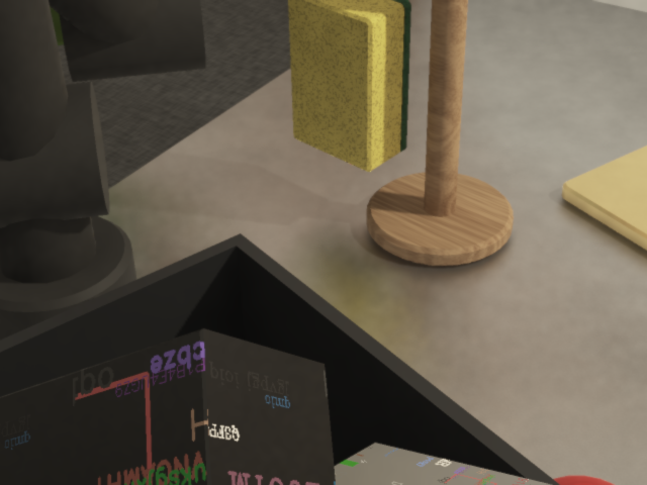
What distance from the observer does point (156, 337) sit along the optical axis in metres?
0.51

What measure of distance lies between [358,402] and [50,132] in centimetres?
23.4

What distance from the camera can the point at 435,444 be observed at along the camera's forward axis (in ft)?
1.42

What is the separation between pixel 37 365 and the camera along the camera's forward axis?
0.47 meters

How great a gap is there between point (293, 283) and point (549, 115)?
0.44 metres

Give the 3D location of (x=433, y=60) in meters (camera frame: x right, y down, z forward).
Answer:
(0.067, -0.112, 0.656)

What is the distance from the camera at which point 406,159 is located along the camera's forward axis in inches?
31.76

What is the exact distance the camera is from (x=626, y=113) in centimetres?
85.6

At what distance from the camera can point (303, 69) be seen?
0.69 metres

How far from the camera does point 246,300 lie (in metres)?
0.53

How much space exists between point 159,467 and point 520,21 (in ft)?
2.58

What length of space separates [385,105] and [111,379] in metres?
0.39

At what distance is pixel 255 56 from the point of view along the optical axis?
92.25 inches

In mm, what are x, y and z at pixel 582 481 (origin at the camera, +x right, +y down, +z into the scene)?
(114, 106, 470)

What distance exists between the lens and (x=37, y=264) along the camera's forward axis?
0.63m

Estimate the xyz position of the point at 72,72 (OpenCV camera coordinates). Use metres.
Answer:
(-0.156, -0.106, 0.665)

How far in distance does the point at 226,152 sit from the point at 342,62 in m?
0.18
